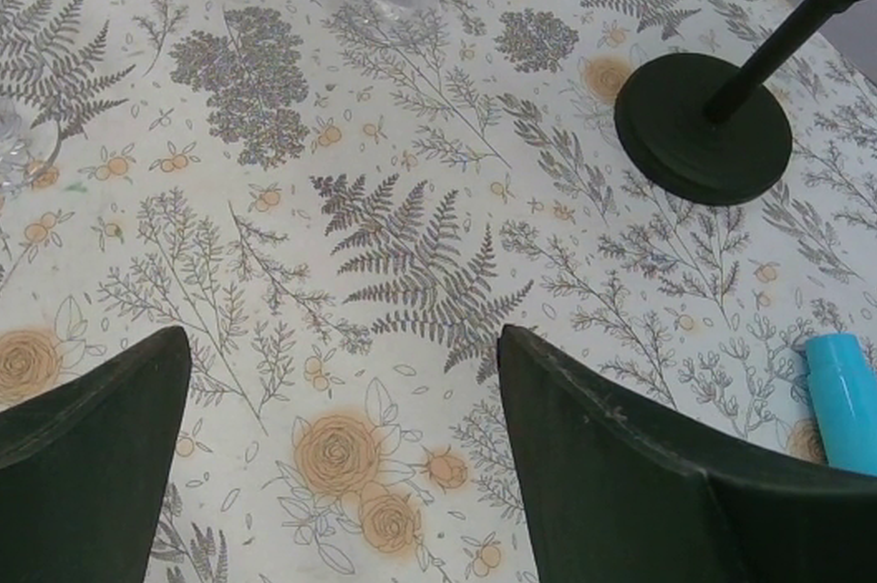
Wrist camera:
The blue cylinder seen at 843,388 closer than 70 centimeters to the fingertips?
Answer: yes
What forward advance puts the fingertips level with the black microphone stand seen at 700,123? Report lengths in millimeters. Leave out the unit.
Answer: 256
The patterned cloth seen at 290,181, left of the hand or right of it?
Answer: left
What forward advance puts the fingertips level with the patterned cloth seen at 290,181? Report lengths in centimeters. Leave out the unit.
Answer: 20.9
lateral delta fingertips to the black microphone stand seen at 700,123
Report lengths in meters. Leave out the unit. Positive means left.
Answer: -0.227
